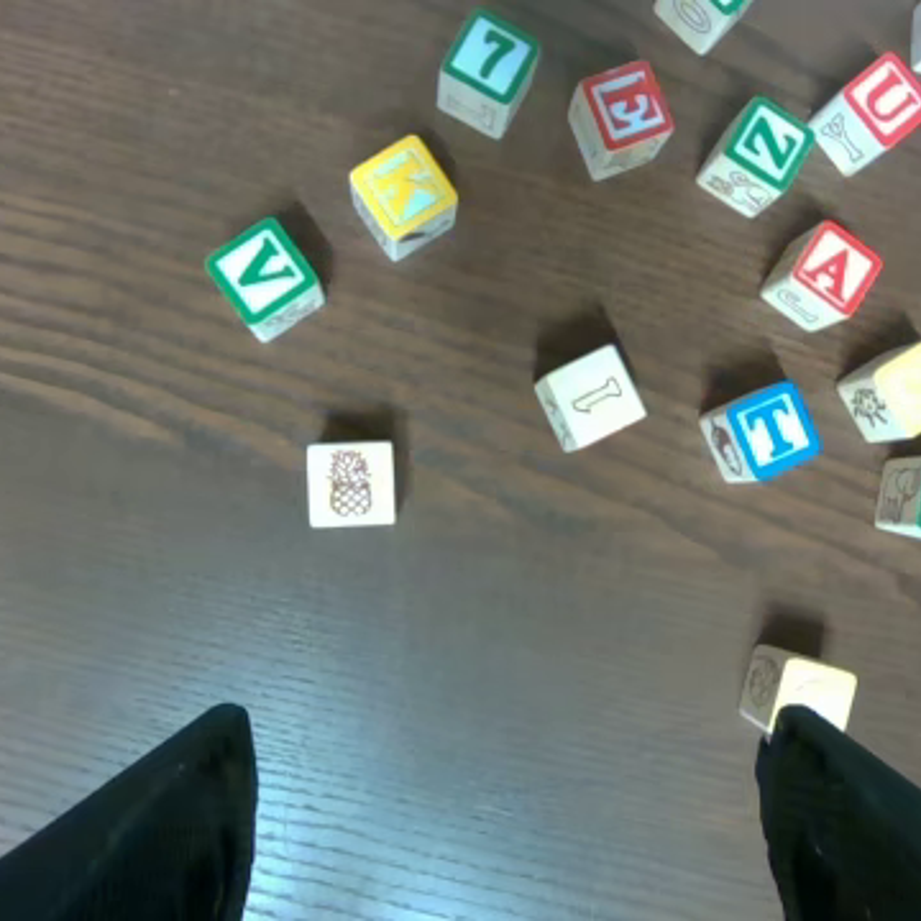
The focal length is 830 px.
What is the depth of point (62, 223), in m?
0.320
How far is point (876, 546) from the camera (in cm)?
35.3
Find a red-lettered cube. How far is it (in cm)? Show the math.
Position in the image: (822, 277)
Opposite edges: (793, 318), (853, 236)
Apparent size = √((853 - 793)² + (318 - 236)²) = 102 px
Actual size ≈ 3.8 cm
Distance = focal length · actual size / apparent size = 830 · 3.8 / 102 = 30.9 cm
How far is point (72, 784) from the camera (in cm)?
31.1
